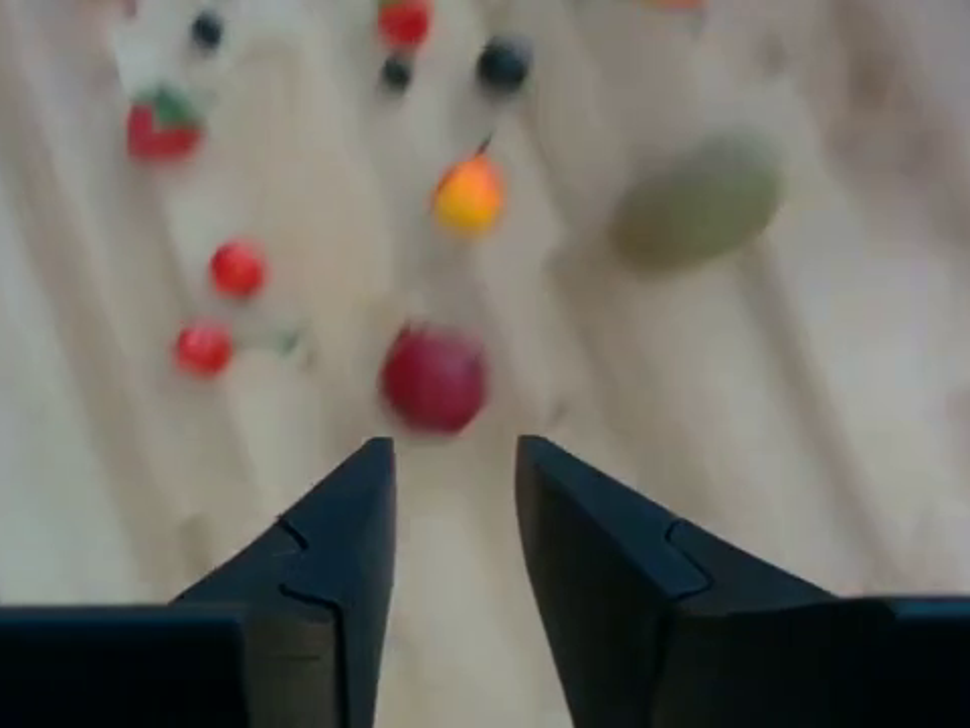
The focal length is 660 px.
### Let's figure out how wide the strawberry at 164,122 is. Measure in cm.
3.3 cm.

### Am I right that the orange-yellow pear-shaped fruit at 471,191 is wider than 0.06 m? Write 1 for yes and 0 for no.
0

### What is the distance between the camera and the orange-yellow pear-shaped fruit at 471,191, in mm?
288 mm.

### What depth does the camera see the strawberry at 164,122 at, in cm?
29.3 cm.

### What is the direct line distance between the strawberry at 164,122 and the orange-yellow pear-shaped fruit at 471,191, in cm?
14.1 cm.

